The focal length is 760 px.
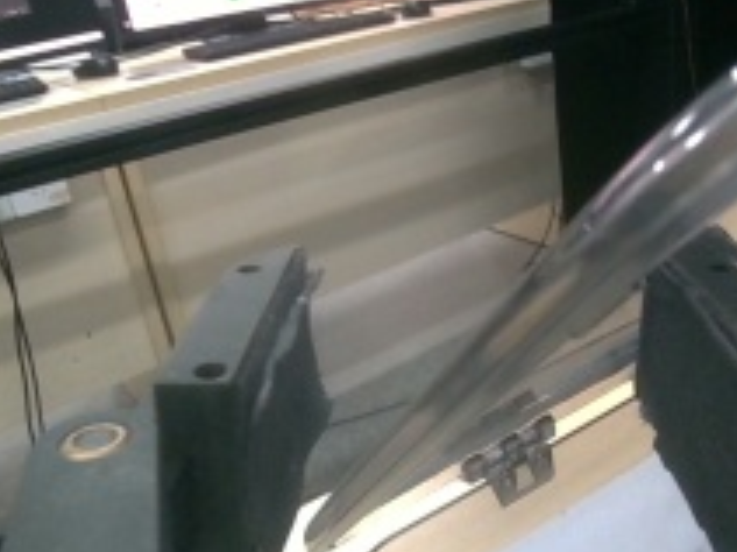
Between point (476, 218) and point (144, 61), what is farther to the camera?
point (476, 218)

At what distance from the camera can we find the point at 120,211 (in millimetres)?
1272

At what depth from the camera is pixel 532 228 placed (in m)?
2.10

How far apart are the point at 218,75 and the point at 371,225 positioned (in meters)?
0.46

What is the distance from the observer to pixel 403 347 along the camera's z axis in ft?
5.85

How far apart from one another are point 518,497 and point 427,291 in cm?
182.5

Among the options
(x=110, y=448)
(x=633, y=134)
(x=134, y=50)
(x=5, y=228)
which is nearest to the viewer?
(x=110, y=448)

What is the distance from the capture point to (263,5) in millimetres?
1604

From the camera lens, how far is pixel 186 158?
1328 millimetres

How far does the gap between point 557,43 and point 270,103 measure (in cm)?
50.9

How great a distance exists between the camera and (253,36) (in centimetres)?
152.8

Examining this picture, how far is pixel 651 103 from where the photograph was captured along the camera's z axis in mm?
1335

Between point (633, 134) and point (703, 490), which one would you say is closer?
point (703, 490)

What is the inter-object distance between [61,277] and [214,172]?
314 millimetres

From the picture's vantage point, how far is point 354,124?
147.1 centimetres

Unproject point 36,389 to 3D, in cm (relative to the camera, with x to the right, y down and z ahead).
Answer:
(-54.3, 18.6, 126.8)

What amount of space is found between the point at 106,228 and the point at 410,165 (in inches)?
24.35

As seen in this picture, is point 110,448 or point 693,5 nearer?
point 110,448

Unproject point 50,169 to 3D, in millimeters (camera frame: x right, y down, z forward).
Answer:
(-352, -119, 852)

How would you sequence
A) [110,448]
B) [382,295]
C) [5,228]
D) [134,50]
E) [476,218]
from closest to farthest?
1. [110,448]
2. [5,228]
3. [134,50]
4. [476,218]
5. [382,295]

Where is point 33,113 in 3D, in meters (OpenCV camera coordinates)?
(-0.497, -0.242, 1.136)

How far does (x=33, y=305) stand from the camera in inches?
48.44

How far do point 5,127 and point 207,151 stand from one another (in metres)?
0.34
